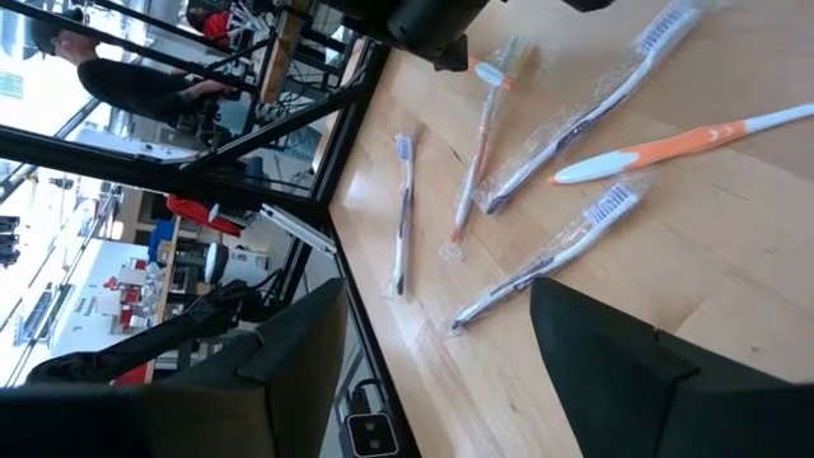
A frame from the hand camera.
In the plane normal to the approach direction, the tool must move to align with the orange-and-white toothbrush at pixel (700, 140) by 14.2 cm to the right and 2.3 cm up.
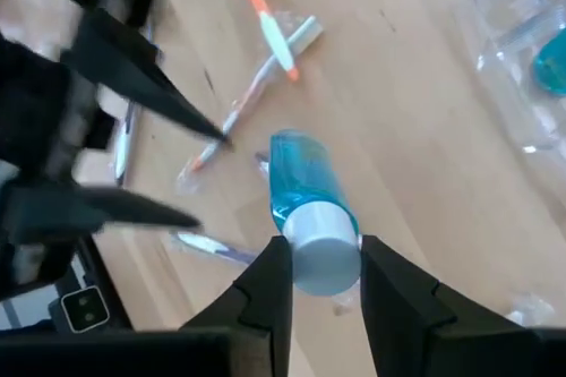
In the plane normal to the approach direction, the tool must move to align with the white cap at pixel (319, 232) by 0.4 cm to the left and 1.1 cm up.
